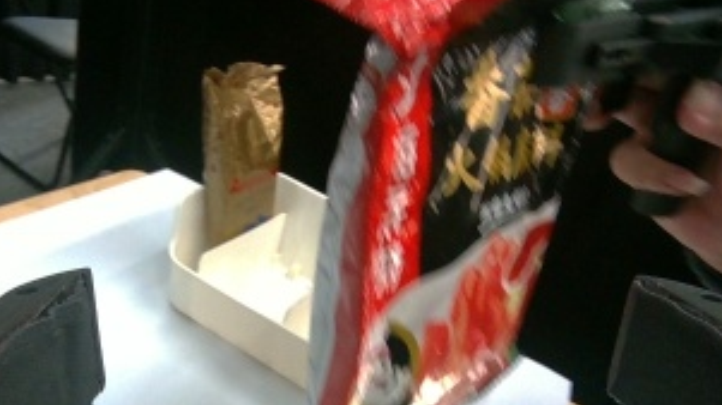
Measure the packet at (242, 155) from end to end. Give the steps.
Real size ≈ 13.1 cm
Endpoints: (242, 63), (242, 231)
Size in pixels = 231 − 63 = 168 px
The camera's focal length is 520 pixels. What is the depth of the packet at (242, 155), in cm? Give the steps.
Depth = focal length × real size / size in pixels = 520 × 13.1 / 168 = 40.5 cm
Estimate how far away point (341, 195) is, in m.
0.15
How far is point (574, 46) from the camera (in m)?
0.18
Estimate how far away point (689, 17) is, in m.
0.19
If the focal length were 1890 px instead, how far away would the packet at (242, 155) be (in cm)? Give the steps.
Depth = focal length × real size / size in pixels = 1890 × 13.1 / 168 = 147.4 cm
